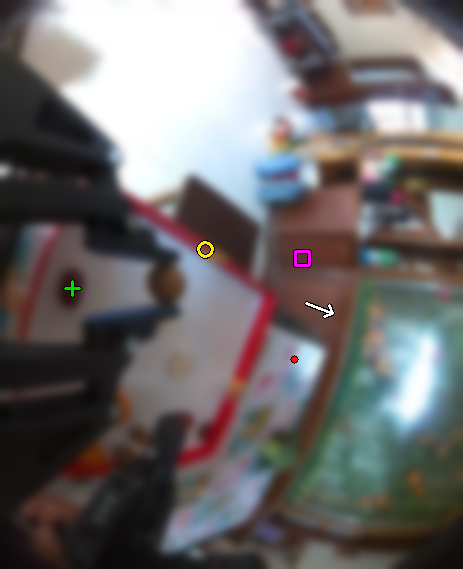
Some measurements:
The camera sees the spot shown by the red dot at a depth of 466 millimeters.
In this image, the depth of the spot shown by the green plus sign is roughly 123 millimeters.
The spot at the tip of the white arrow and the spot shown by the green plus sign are 1392 millimeters apart.
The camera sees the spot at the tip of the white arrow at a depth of 1270 millimeters.
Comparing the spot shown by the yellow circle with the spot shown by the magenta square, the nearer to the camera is the spot shown by the yellow circle.
